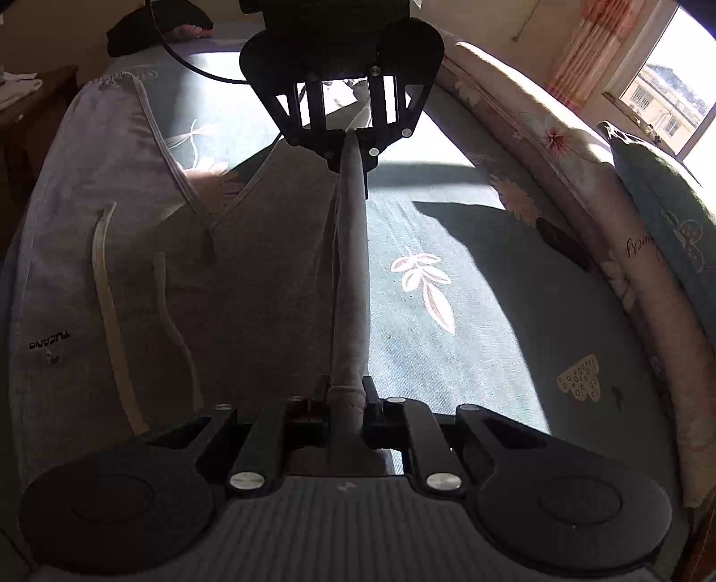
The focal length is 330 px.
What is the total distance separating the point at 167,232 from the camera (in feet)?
1.037

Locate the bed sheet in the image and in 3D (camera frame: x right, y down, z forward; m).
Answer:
[469,314], at (0.140, 0.006, 0.392)

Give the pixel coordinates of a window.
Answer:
(671, 103)

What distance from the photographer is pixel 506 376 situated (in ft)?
1.183

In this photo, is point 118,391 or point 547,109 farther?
point 547,109

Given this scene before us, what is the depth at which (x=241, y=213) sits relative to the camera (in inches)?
13.61

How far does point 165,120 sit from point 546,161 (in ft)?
2.727

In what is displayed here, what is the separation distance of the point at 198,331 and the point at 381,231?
0.834 ft

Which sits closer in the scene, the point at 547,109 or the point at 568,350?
the point at 568,350

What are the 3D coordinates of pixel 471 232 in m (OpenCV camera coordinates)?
(0.182, -0.119, 0.489)

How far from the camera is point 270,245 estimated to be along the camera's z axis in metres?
0.334

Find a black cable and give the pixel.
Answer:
(188, 66)

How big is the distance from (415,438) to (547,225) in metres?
0.696

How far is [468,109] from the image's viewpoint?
0.846 meters

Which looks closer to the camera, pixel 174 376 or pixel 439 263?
pixel 174 376

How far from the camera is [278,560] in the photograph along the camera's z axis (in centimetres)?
3.8

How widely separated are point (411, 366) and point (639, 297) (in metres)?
0.567

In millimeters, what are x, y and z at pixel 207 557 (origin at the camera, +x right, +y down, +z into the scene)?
(-22, 37, 36)

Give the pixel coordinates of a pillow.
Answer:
(662, 201)

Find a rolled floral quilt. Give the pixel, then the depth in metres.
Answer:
[582,201], 0.606 metres

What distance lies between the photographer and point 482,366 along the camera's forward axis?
14.00 inches

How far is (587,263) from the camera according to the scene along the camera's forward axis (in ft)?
1.965
